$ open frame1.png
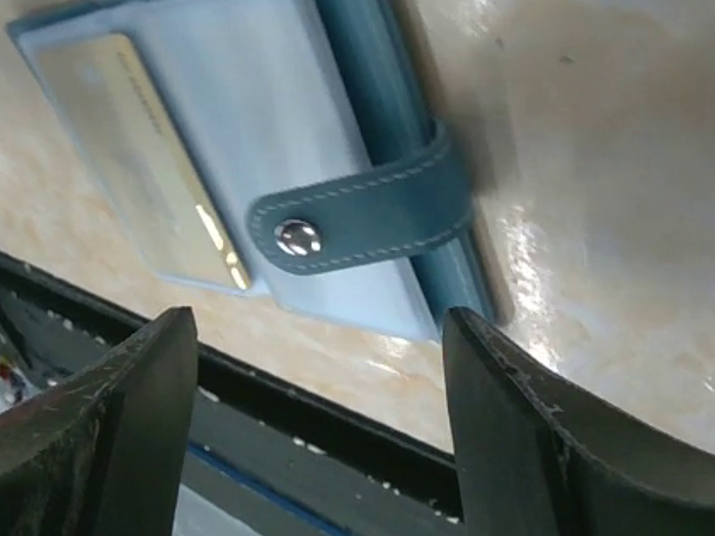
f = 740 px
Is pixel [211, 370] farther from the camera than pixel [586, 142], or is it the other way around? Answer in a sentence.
The more distant is pixel [211, 370].
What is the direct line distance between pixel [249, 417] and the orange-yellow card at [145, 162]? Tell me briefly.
approx 15.2 cm
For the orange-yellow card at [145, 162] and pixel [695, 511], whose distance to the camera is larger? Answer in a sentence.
That would be the orange-yellow card at [145, 162].
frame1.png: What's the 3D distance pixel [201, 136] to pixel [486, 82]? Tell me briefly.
approx 8.3 cm
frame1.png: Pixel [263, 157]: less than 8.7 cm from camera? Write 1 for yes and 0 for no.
0
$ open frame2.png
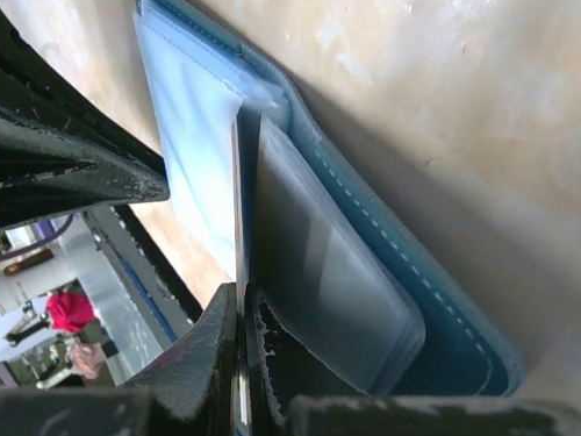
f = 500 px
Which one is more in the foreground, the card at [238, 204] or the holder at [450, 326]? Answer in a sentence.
The nearer one is the holder.
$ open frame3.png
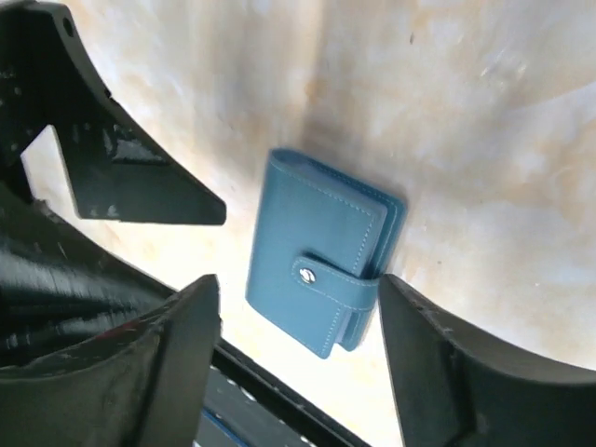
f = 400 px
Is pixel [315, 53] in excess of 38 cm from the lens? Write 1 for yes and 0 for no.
0
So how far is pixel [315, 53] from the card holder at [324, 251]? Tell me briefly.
Just about 9.8 cm.
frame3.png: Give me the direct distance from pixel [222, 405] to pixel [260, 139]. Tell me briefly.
Somewhere around 25.0 cm.
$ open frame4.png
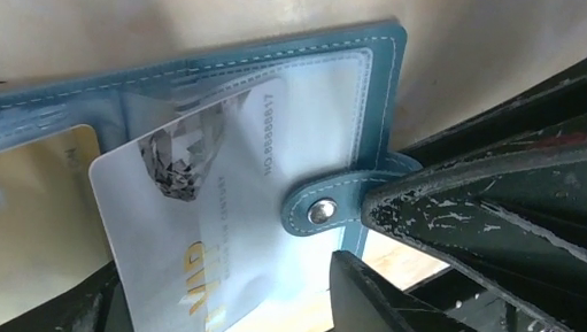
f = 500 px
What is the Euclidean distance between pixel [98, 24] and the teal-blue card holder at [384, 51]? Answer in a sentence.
My estimate is 7.2 cm.
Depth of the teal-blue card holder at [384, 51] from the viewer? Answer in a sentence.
The depth is 13.5 cm.
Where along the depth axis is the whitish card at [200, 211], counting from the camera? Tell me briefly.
12.6 cm from the camera.
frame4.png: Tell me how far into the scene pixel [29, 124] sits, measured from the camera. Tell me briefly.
Somewhere near 10.4 cm.
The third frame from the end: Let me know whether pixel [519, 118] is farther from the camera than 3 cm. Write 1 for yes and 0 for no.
1
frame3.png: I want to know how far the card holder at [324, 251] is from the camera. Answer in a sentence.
The card holder at [324, 251] sits about 20.7 cm away.
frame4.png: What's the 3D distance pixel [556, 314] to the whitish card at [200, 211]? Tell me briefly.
Approximately 9.3 cm.
